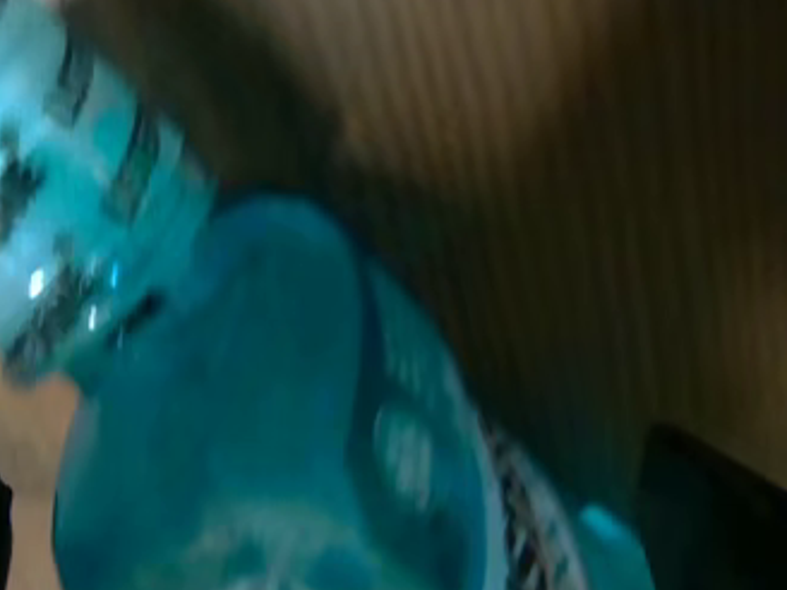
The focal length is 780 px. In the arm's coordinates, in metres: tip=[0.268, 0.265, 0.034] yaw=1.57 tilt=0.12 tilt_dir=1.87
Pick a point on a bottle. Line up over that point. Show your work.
Bottle: at (308, 516)
Where the gripper would land: (295, 510)
Offset right in the image ≈ -0.001 m
Offset up in the image ≈ 0.012 m
Image right, in the arm's axes = (cos(yaw), sin(yaw)) = (cos(1.57), sin(1.57)) = (0.001, 1.000)
Image up, in the arm's axes = (-sin(yaw), cos(yaw)) = (-1.000, 0.001)
Move = offset right × image right + offset up × image up = -0.001 × (0.001, 1.000) + 0.012 × (-1.000, 0.001) = (-0.012, -0.001) m
New position = tip + move = (0.268, 0.265) + (-0.012, -0.001) = (0.256, 0.264) m
Length of the move = √((-0.012)² + (-0.001)²) = 0.012 m
Lined up before the move (within 0.02 m)? 0.012 < 0.02, so yes
